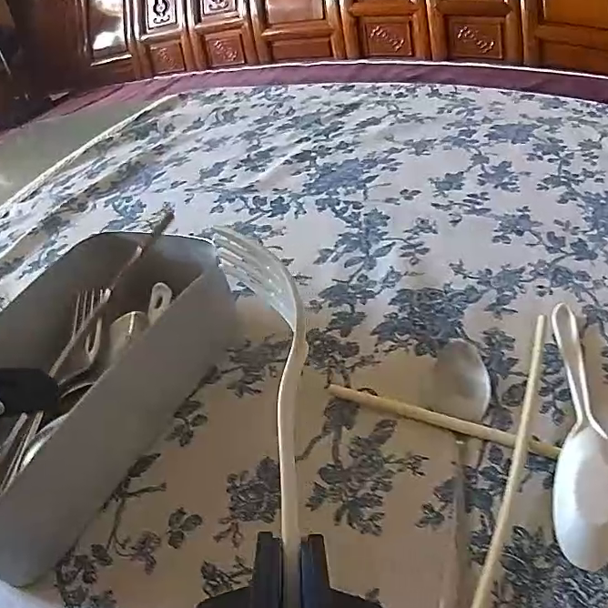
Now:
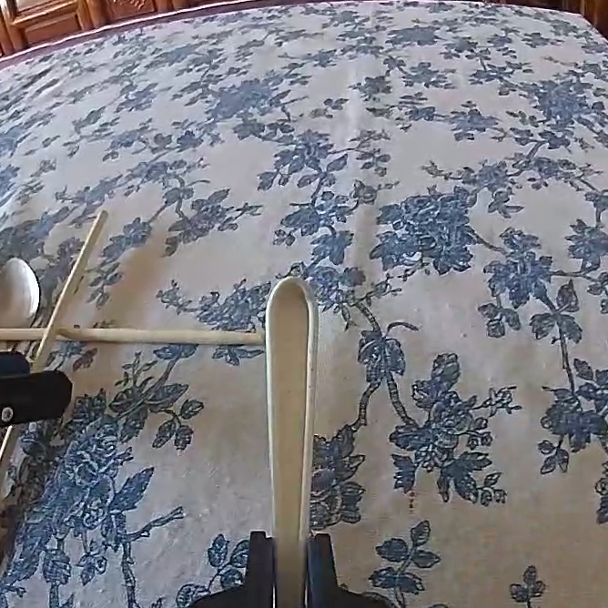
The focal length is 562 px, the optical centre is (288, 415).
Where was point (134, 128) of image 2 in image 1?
[514, 213]
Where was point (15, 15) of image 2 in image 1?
[266, 27]
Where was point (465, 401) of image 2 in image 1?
out of view
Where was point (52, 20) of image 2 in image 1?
[303, 40]
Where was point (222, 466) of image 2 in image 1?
out of view
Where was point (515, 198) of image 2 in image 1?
out of view
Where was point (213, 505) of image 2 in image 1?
out of view
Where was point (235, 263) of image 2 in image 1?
out of view
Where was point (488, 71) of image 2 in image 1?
out of view
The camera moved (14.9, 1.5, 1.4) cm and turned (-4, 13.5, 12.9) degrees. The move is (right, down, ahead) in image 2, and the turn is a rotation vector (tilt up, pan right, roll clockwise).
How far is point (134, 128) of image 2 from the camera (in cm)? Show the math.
In image 1: (514, 213)
Lens distortion: too large to triangulate
Depth by eye: about 36.4 cm
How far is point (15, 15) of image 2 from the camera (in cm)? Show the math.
In image 1: (266, 27)
Lens distortion: too large to triangulate
Depth by eye: about 107.9 cm
